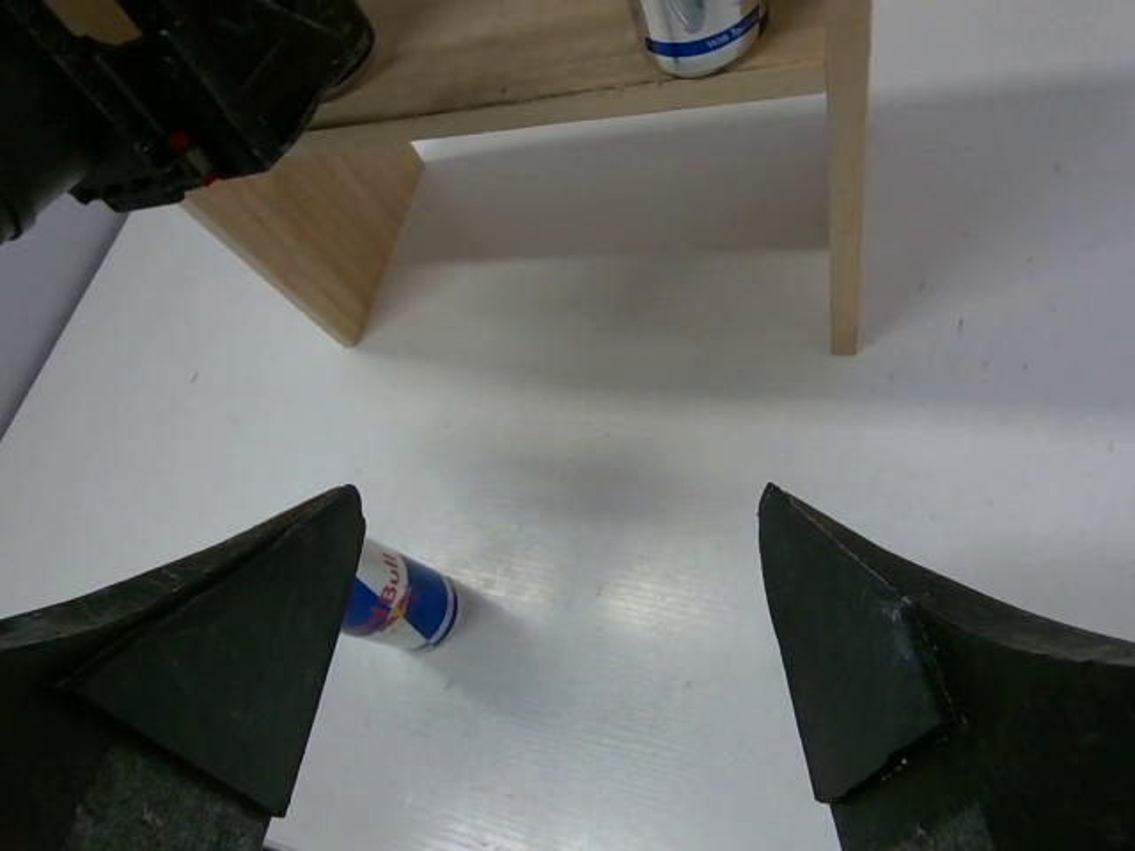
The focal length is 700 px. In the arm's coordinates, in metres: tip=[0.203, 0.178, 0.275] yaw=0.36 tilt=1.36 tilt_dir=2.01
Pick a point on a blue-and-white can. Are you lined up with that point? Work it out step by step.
Blue-and-white can: pixel (403, 603)
Spot straight below the gripper: (745, 668)
Offset right in the image: about -0.177 m
Offset up in the image: about 0.033 m
Image right, in the arm's axes = (cos(yaw), sin(yaw)) = (cos(0.36), sin(0.36)) = (0.936, 0.352)
Image up, in the arm's axes = (-sin(yaw), cos(yaw)) = (-0.352, 0.936)
Move = offset right * image right + offset up * image up = -0.177 * (0.936, 0.352) + 0.033 * (-0.352, 0.936) = (-0.177, -0.031) m
Target = tip + move = (0.203, 0.178) + (-0.177, -0.031) = (0.026, 0.147) m
Length of the move = sqrt((-0.177)^2 + (-0.031)^2) = 0.180 m
Lined up (within 0.02 m)? 0.180 >= 0.02, so no
